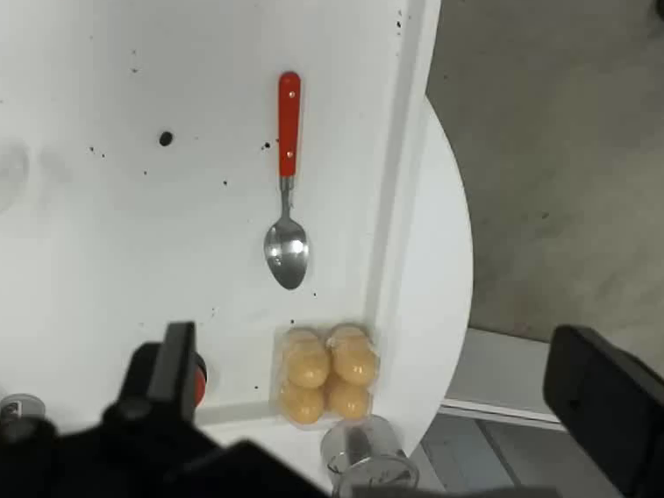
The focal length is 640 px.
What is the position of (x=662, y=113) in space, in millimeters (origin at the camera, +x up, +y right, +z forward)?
(314, 761, 1635)

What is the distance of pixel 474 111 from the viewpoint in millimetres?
1492

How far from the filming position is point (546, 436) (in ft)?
4.205

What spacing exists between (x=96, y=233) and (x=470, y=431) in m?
0.951

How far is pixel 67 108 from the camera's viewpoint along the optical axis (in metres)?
0.480

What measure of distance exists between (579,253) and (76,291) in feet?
4.960

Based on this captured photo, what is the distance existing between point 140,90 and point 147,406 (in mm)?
426

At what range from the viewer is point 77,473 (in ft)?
0.333

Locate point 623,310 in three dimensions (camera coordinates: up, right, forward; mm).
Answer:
(-178, 816, 1949)

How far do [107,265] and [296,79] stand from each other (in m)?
0.230

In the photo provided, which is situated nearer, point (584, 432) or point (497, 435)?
point (584, 432)

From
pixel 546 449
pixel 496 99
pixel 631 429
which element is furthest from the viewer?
pixel 496 99

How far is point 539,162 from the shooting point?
161.1 centimetres

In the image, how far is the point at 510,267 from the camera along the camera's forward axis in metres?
1.752

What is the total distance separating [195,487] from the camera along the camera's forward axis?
8.9 centimetres

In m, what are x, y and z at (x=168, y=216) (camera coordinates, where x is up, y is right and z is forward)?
(0.028, -0.143, 0.551)

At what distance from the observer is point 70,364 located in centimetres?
59.5

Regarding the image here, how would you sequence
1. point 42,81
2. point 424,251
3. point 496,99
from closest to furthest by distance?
point 42,81, point 424,251, point 496,99

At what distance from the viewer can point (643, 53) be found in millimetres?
1534

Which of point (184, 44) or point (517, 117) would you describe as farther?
point (517, 117)

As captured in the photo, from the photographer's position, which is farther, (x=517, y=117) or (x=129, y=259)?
(x=517, y=117)

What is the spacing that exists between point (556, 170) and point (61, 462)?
165.8 centimetres

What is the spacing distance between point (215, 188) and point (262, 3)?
155 mm
